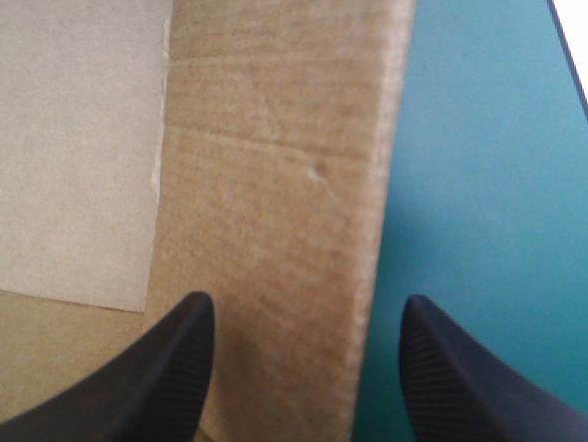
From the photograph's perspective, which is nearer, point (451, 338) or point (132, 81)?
point (451, 338)

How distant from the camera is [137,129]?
21.2cm

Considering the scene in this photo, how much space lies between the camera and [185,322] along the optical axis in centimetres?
10.2

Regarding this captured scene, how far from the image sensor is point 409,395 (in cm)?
11.3

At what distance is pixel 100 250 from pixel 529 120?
0.183 m

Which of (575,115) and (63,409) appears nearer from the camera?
(63,409)

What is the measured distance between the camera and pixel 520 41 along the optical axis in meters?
0.181

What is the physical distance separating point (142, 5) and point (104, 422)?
0.600 ft

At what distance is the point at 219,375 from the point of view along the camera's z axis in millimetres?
152

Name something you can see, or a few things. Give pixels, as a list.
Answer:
- brown wall (283, 182)

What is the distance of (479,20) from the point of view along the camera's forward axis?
0.182 m

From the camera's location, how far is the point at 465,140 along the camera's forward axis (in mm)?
187

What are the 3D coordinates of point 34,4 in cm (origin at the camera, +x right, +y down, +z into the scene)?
(-11.0, -9.2, 20.9)

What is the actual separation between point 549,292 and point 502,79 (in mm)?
82

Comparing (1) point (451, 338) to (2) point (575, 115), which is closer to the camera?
(1) point (451, 338)

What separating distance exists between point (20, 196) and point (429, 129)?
17.7 cm

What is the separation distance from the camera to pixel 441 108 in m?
0.187

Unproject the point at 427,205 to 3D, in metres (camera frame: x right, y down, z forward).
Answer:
(0.052, -0.006, 0.191)
